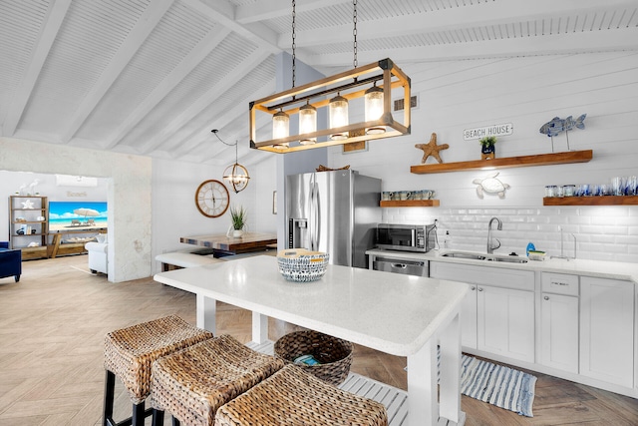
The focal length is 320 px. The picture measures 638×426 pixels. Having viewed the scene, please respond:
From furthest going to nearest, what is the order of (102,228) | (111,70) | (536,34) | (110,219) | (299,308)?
(102,228) → (110,219) → (111,70) → (536,34) → (299,308)

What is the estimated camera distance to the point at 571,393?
2379mm

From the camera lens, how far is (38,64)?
11.0 ft

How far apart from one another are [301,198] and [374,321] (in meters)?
2.75

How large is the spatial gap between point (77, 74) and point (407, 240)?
4.35 m

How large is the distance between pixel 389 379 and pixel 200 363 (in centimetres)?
181

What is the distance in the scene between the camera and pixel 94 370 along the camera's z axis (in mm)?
2785

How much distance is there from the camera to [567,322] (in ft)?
8.21

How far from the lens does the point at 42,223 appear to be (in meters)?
8.94

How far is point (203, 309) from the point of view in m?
2.10

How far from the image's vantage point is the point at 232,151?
741cm

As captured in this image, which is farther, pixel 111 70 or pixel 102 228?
pixel 102 228

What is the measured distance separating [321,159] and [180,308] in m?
2.94

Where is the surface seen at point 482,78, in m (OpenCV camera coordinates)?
(1.81, -1.48, 3.48)

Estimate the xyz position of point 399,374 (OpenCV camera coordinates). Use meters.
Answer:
(0.68, 1.37, 2.69)

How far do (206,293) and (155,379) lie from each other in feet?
1.53

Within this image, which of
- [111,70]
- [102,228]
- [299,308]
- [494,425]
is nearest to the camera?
[299,308]

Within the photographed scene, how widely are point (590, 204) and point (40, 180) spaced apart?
12.2m

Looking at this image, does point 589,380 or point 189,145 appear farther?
point 189,145

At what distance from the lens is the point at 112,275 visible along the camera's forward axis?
5992 mm

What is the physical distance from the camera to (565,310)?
2.51 metres

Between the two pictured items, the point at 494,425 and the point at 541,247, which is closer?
the point at 494,425

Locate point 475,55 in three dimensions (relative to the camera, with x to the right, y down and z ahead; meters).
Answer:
(1.66, -1.68, 3.37)
